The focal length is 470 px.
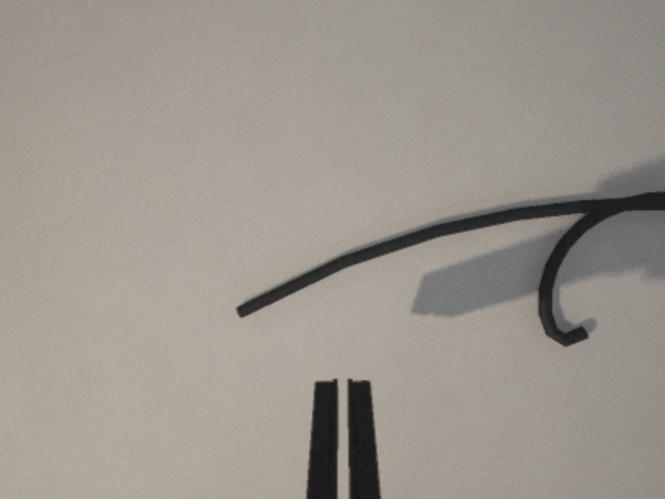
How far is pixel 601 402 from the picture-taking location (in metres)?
0.15

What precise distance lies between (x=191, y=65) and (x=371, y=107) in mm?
68

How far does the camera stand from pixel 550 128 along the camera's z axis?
6.07 inches

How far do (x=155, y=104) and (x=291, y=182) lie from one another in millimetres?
59

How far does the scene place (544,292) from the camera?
0.15 metres

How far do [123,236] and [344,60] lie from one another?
0.334 feet

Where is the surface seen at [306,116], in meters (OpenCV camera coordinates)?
(-0.009, -0.047, 0.165)

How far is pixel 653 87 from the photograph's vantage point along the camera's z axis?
15.0 centimetres

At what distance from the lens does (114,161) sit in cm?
17.3

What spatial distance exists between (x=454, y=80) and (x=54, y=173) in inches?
5.88

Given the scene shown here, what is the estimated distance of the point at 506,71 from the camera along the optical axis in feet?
0.51

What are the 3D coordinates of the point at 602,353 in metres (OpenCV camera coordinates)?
(0.088, 0.034, 0.150)

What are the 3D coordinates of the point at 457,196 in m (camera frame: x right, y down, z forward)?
(0.043, -0.018, 0.157)

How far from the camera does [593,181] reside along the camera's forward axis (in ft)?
0.50

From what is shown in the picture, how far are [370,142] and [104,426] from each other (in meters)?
0.14

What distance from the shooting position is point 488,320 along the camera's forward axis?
0.508 ft

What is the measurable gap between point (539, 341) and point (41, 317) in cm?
17.7

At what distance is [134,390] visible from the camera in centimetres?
16.9
